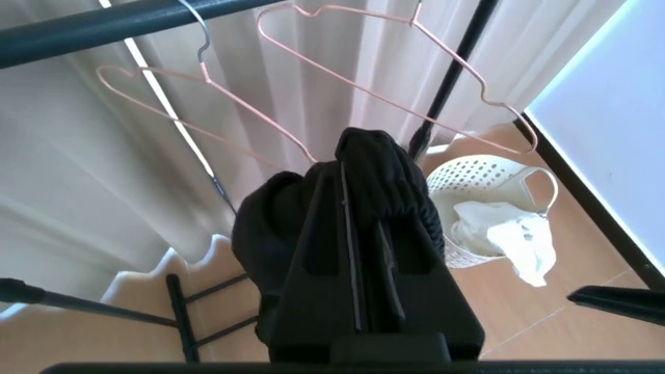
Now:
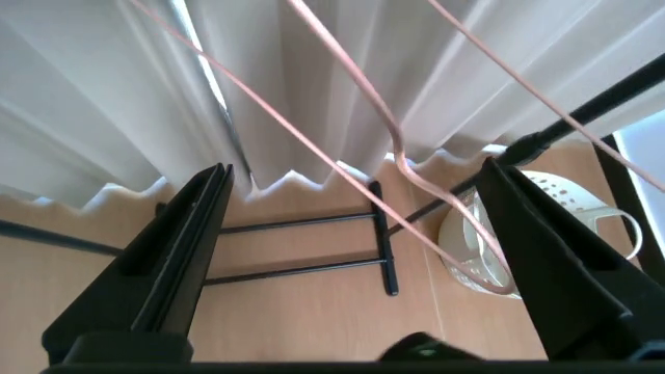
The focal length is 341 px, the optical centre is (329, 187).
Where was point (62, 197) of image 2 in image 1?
[83, 294]
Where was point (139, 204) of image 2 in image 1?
[150, 283]
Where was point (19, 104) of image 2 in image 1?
[52, 216]
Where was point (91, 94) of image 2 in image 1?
[107, 192]
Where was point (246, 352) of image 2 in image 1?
out of view
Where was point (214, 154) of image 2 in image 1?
[206, 217]
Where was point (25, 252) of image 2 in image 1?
[56, 356]
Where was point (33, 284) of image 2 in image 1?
out of view
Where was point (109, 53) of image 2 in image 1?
[118, 158]
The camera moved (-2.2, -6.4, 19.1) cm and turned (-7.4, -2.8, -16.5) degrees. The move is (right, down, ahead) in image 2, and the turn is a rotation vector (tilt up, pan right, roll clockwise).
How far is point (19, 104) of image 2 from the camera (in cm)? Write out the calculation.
Match in image 1: (52, 216)
Lens distortion: small
Without the rotation = (52, 216) rotated by (7.4, 2.8, 16.5) degrees = (85, 97)
Parallax in x = 85 − 19 = 66 px
Pixels from centre = 85 − 329 = -244 px
Depth = (focal length × move right − pixels from centre × move ahead) ÷ parallax = (341 × (-2.2) − (-244) × 19.1) ÷ 66 = (-750.2 − (-4660.4)) ÷ 66 = 3910.2 ÷ 66 = 59.2 cm
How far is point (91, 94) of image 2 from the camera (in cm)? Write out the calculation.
Match in image 1: (107, 192)
Lens distortion: small
Without the rotation = (107, 192) rotated by (7.4, 2.8, 16.5) degrees = (140, 88)
Parallax in x = 140 − 91 = 49 px
Pixels from centre = 140 − 329 = -189 px
Depth = (focal length × move right − pixels from centre × move ahead) ÷ parallax = (341 × (-2.2) − (-189) × 19.1) ÷ 49 = (-750.2 − (-3609.9)) ÷ 49 = 2859.7 ÷ 49 = 58.4 cm
